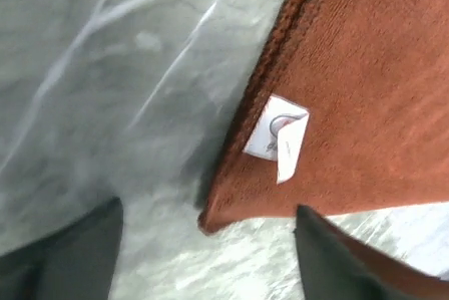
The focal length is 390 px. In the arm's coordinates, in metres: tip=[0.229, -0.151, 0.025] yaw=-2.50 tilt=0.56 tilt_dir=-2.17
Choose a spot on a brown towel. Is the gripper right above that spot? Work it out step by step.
Brown towel: pixel (408, 36)
Where the gripper would land: (186, 181)
Offset right in the picture ≈ 0.103 m
Offset up in the picture ≈ 0.044 m
Picture right, in the arm's axes = (cos(yaw), sin(yaw)) = (cos(-2.50), sin(-2.50)) = (-0.801, -0.598)
Picture up, in the arm's axes = (-sin(yaw), cos(yaw)) = (0.598, -0.801)
Move = offset right × picture right + offset up × picture up = 0.103 × (-0.801, -0.598) + 0.044 × (0.598, -0.801) = (-0.056, -0.097) m
Goal = tip + move = (0.229, -0.151) + (-0.056, -0.097) = (0.173, -0.248) m
Length of the move = √((-0.056)² + (-0.097)²) = 0.112 m
Lined up (within 0.02 m)? 0.112 ≥ 0.02, so no
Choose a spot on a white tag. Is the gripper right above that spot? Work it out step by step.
White tag: pixel (277, 136)
Where the gripper would land: (186, 181)
Offset right in the picture ≈ 0.039 m
Offset up in the picture ≈ 0.013 m
Picture right, in the arm's axes = (cos(yaw), sin(yaw)) = (cos(-2.50), sin(-2.50)) = (-0.801, -0.598)
Picture up, in the arm's axes = (-sin(yaw), cos(yaw)) = (0.598, -0.801)
Move = offset right × picture right + offset up × picture up = 0.039 × (-0.801, -0.598) + 0.013 × (0.598, -0.801) = (-0.023, -0.034) m
Goal = tip + move = (0.229, -0.151) + (-0.023, -0.034) = (0.206, -0.185) m
Length of the move = √((-0.023)² + (-0.034)²) = 0.041 m
Lined up (within 0.02 m)? 0.041 ≥ 0.02, so no
